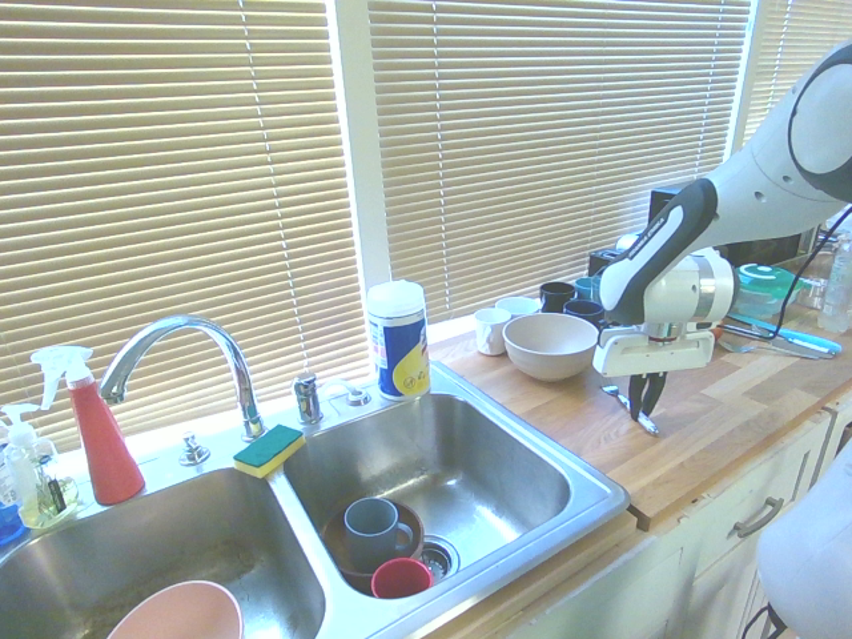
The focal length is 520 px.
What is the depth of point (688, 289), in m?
0.69
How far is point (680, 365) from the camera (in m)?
0.87
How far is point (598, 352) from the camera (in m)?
0.85
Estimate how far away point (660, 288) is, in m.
0.69
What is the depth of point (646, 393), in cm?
89.1
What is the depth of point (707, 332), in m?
0.84
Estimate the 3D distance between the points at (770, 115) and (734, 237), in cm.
12.4
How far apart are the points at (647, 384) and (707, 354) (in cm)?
10.7
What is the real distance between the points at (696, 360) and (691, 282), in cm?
23.9
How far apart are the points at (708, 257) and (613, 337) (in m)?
0.19
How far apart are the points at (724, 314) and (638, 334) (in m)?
0.15
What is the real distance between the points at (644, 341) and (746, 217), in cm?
34.3
